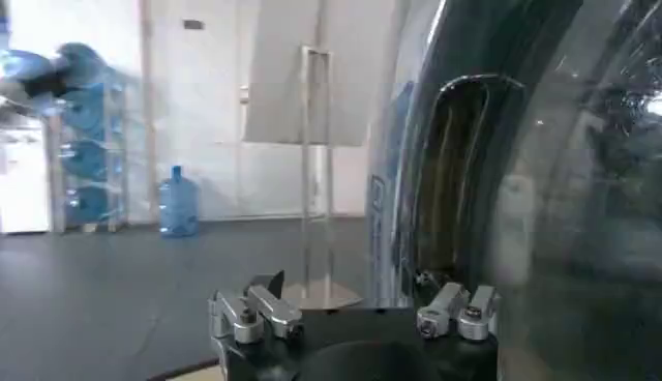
In this image, the depth of the spot at pixel <337, 77> is roughly 1.45 meters.
The spot at pixel <343, 76> appears at a camera distance of 1.47 meters.
A straight line from the spot at pixel <324, 77> to the spot at pixel <337, 77> would be 0.07 meters long.
The estimated depth of the spot at pixel <365, 42> from the camera is 1.47 meters.
